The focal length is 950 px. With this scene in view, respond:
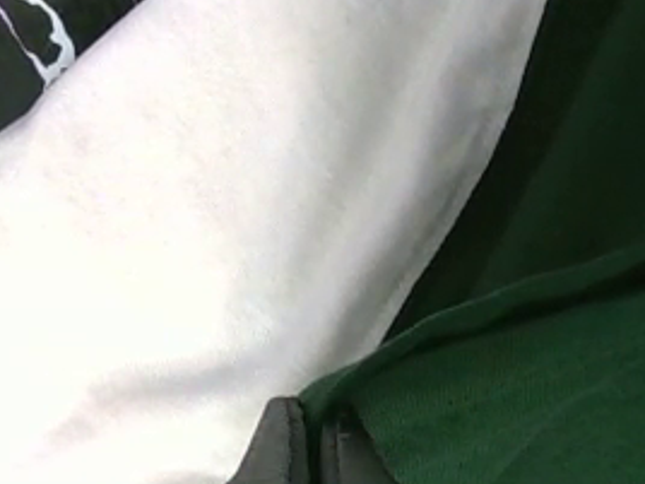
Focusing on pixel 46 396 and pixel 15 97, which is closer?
pixel 15 97

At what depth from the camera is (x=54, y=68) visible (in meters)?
0.254

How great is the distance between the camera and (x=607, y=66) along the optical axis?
18.8cm

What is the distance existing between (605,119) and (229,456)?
146 millimetres

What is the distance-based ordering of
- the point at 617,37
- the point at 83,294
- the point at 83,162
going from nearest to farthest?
the point at 617,37
the point at 83,162
the point at 83,294

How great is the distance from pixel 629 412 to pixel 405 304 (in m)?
0.057

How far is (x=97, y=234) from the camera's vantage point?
26.3 centimetres

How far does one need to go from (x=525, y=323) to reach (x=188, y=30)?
0.107 meters

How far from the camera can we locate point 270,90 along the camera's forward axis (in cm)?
22.7

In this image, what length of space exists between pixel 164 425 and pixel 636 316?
0.149 m

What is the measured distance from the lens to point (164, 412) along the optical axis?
0.278 metres

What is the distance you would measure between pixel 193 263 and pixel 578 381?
10.7 cm

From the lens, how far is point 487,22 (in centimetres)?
19.2

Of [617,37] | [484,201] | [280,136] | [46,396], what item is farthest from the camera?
[46,396]

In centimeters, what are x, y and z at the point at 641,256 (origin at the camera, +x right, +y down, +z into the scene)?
(6.2, 0.3, 18.4)

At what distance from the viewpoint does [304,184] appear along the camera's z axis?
23.1 cm

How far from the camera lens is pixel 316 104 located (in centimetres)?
22.3

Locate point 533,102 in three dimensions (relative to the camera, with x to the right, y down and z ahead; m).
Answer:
(0.044, -0.029, 0.197)

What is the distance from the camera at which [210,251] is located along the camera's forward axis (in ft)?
0.820

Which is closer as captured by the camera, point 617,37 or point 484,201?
point 617,37

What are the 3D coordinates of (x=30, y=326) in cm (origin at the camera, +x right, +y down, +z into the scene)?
(-9.0, 2.6, 28.9)

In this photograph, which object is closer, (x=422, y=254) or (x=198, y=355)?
(x=422, y=254)
